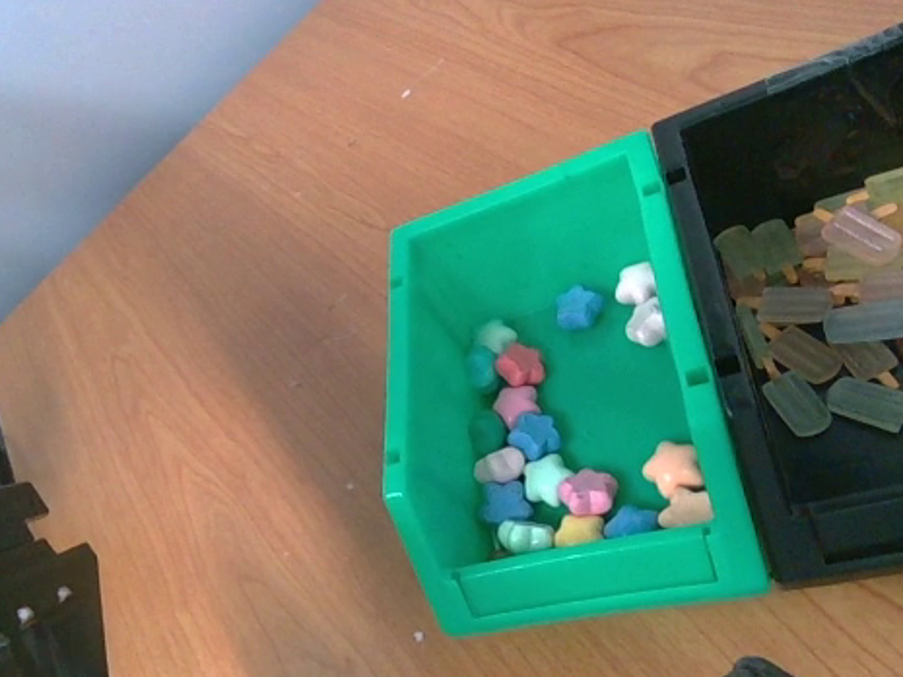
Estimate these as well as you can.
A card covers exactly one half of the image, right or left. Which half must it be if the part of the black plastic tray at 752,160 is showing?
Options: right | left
left
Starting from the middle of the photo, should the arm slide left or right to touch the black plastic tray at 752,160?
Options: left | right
right
